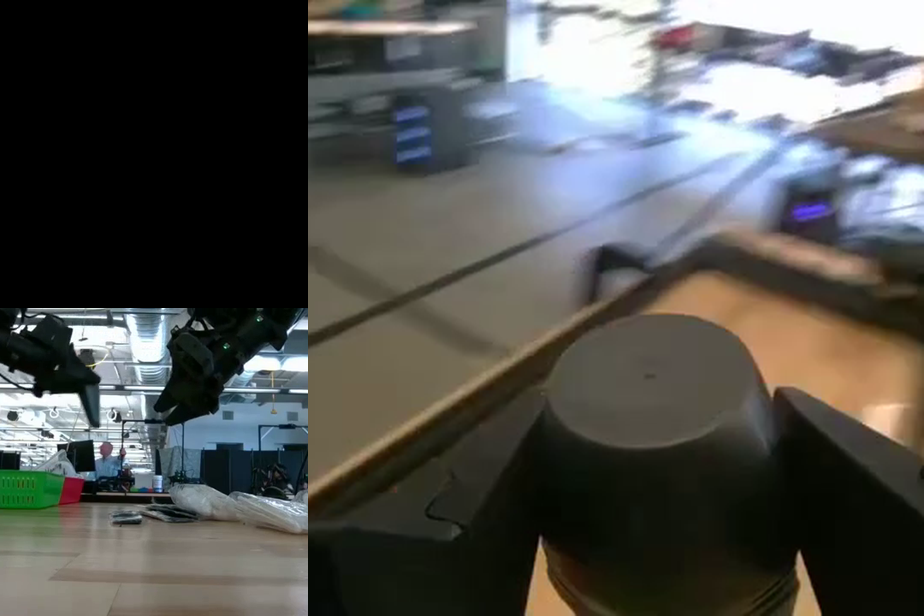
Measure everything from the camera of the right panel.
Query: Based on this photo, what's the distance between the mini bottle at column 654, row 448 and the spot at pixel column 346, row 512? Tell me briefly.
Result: Roughly 32.9 cm.
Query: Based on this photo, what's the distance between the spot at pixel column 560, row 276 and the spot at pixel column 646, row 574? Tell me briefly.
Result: Roughly 245.6 cm.
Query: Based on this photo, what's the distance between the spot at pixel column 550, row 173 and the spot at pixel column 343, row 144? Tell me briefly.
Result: Roughly 138.3 cm.
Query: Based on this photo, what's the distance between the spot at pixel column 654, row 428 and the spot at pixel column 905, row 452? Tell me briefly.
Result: Roughly 3.6 cm.
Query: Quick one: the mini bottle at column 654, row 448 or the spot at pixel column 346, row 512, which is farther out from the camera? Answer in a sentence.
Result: The spot at pixel column 346, row 512 lies farther out.
